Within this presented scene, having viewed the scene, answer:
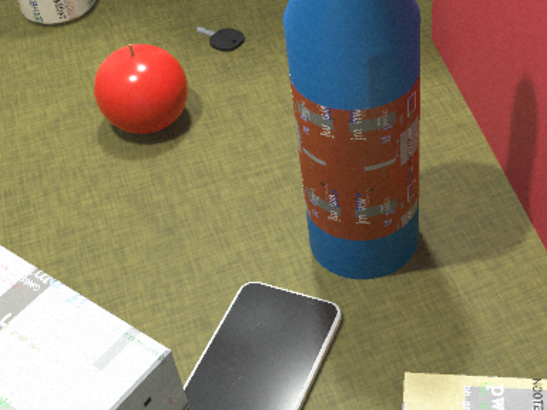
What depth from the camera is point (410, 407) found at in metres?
0.479

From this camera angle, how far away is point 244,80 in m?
0.756

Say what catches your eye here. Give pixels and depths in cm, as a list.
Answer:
- bottle [353,63]: 46.7 cm

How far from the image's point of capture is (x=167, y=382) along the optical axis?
0.728ft

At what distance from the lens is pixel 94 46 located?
31.84 inches

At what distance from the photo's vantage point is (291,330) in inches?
22.43

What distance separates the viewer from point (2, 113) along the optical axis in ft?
2.486

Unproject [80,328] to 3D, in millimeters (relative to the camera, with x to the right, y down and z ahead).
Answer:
(-45, 29, 224)

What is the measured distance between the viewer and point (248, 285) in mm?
598

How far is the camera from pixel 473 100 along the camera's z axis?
688 millimetres
